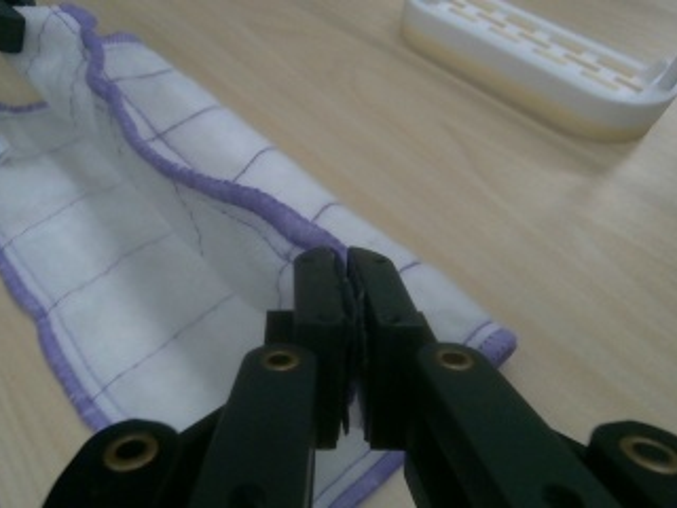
Query: Is point [474, 267] nearer to the camera than point [498, 115], or the other way round?
A: point [498, 115] B: point [474, 267]
Result: B: point [474, 267]
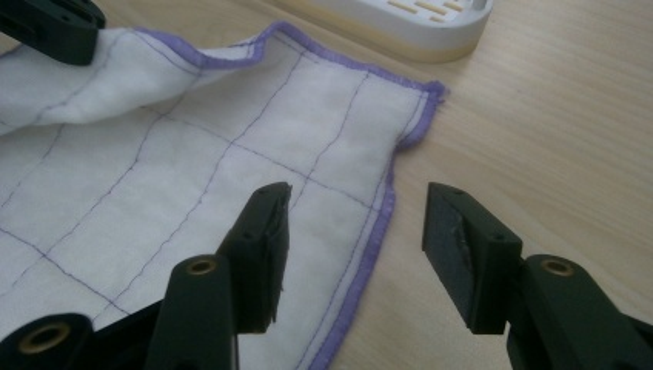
Query: Is point [510, 238] nearer to the camera than point [464, 339], or the other way round?
A: point [464, 339] B: point [510, 238]
Result: B: point [510, 238]
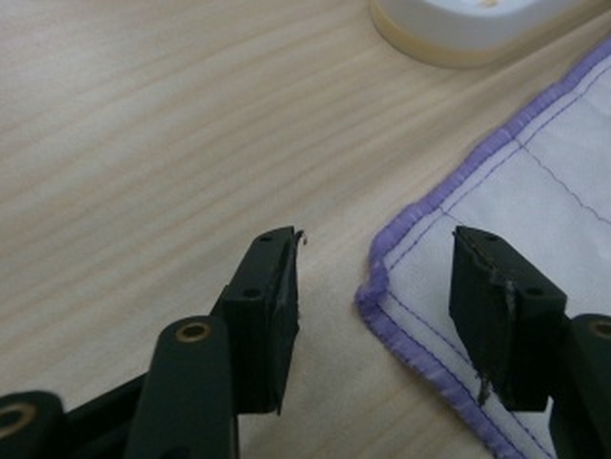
Query: Is point [491, 306] nearer to the camera than point [252, 190], or the other way round?
A: point [252, 190] B: point [491, 306]
Result: B: point [491, 306]
